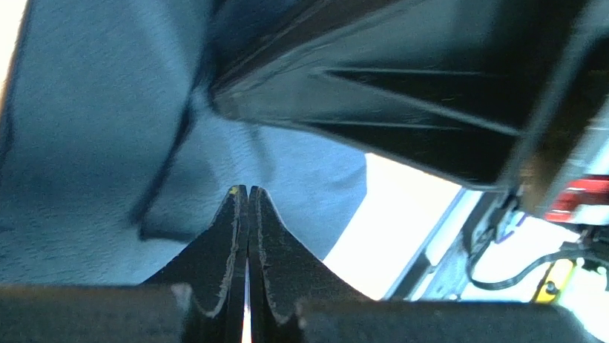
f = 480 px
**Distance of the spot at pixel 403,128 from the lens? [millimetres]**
Close to 133 mm.

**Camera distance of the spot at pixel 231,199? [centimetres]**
Roughly 13.2 cm.

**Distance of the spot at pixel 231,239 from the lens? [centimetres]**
Its depth is about 10.1 cm.

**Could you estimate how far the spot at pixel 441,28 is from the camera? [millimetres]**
103 mm.

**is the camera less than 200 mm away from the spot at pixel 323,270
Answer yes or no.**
Yes

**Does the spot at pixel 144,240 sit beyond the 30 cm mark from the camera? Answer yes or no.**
No

